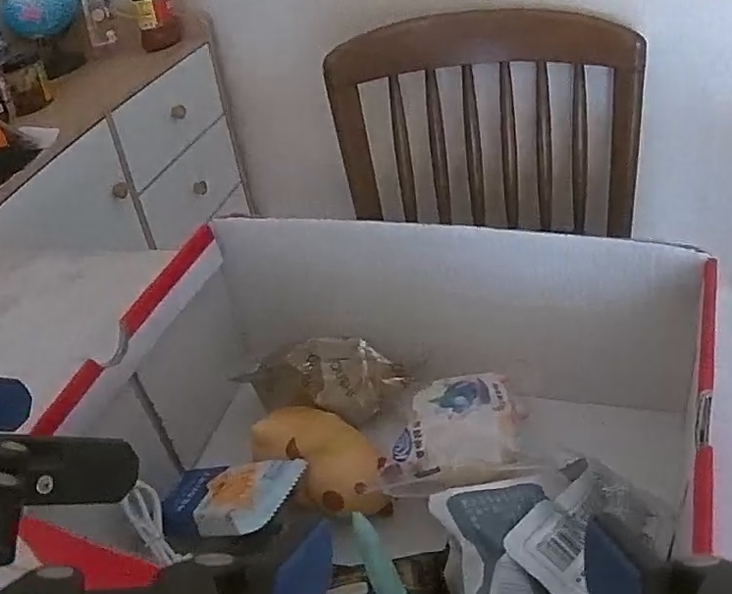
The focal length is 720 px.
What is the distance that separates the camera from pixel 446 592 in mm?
290

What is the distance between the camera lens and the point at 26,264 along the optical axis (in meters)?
0.650

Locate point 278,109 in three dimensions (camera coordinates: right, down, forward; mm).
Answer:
(-152, -317, 1204)

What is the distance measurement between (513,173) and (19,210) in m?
0.701

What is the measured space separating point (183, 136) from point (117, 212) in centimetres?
19.6

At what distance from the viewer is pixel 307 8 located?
1.081 metres

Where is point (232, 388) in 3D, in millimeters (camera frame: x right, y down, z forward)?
(-83, 55, 445)

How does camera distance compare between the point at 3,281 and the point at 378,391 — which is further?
the point at 3,281

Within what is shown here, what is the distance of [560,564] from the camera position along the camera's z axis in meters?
0.255

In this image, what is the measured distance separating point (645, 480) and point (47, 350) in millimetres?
435

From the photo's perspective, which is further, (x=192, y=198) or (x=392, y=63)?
(x=192, y=198)

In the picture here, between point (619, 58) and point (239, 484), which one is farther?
point (619, 58)

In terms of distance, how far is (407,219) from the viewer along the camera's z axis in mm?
1124

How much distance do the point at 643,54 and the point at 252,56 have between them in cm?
61.7

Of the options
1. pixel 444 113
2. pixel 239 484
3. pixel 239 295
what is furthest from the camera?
pixel 444 113

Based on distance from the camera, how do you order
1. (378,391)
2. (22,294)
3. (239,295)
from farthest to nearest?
(22,294) > (239,295) > (378,391)

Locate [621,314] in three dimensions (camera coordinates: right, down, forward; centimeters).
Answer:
(12.6, 0.8, 34.6)

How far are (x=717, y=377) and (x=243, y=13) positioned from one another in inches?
38.35

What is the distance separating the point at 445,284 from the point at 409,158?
2.413 feet

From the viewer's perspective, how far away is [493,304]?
0.372 m

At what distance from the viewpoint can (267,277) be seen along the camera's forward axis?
417mm

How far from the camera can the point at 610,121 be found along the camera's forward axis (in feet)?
3.264

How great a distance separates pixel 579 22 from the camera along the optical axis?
36.08 inches
